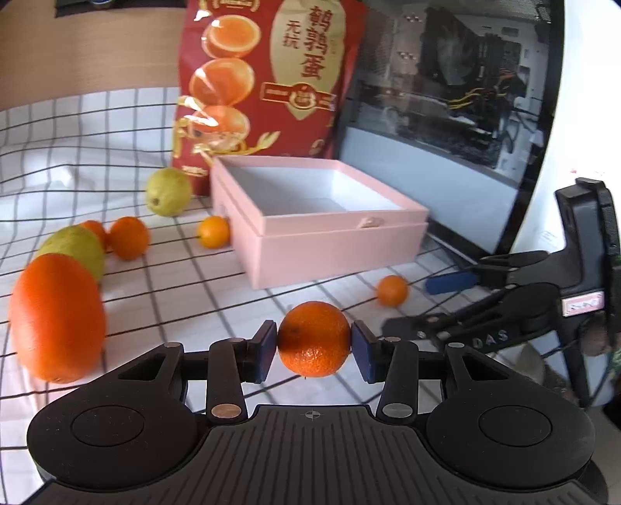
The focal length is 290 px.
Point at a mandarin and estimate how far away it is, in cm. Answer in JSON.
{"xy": [313, 333], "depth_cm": 12.7}
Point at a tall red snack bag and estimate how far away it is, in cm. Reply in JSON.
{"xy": [266, 69], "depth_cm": 33.5}
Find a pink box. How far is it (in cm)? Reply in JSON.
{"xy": [305, 220], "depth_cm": 23.4}
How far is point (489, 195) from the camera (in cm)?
28.7
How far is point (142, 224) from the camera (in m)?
0.246
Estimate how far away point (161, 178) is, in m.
0.301
